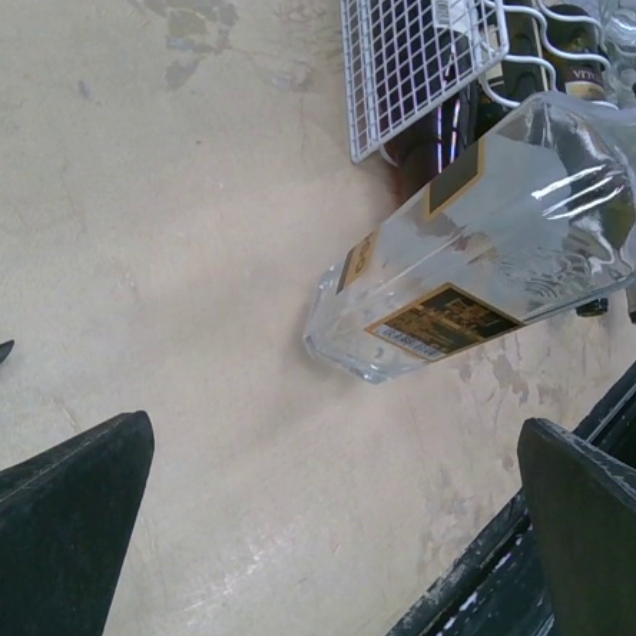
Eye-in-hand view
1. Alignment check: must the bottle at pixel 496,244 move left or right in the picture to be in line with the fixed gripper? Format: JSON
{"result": "left"}
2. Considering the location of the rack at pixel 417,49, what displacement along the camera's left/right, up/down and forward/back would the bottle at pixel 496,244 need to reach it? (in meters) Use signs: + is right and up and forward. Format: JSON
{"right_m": -0.014, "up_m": 0.156, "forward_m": 0.181}
